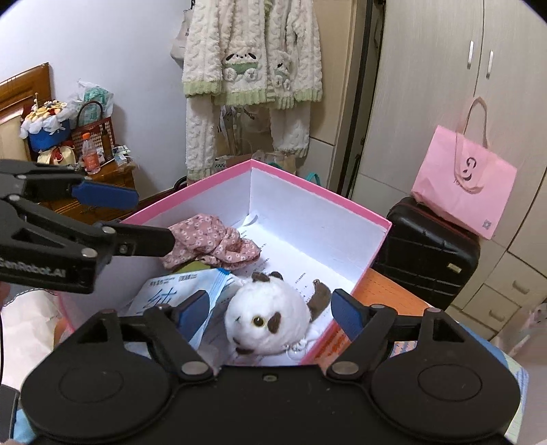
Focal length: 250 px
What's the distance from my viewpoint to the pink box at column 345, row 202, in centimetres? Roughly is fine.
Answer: 28 cm
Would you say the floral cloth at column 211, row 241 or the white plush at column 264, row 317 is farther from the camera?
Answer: the floral cloth
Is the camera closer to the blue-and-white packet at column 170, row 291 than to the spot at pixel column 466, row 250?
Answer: yes
